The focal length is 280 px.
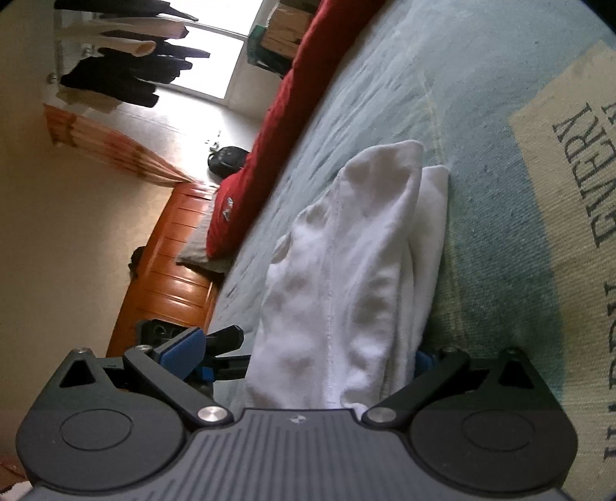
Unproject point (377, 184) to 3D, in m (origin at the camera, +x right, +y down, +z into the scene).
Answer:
(0.042, -0.042, 0.143)

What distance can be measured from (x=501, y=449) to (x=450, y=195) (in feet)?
0.400

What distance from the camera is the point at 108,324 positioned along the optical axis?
4.622 ft

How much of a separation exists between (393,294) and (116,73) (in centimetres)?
231.5

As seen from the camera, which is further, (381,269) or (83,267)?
(83,267)

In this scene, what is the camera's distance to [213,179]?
211.9 centimetres

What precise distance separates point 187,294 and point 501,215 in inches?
67.16

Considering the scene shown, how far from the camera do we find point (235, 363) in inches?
12.83

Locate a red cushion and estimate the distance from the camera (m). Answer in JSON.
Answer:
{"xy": [277, 147], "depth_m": 0.802}

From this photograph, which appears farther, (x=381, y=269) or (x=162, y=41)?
(x=162, y=41)

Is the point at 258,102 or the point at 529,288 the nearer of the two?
the point at 529,288

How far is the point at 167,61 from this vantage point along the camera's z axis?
1.610 m

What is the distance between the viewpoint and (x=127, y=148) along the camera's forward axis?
1.684 m

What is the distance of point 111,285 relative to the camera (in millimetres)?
1507

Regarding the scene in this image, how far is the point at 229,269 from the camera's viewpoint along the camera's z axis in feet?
4.986

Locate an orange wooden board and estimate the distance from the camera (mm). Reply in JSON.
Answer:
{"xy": [173, 278], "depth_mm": 1634}

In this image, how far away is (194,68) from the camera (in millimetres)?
2150

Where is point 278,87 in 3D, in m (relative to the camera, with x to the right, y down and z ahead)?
(-0.164, -1.583, 2.204)

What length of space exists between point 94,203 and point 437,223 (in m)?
2.165
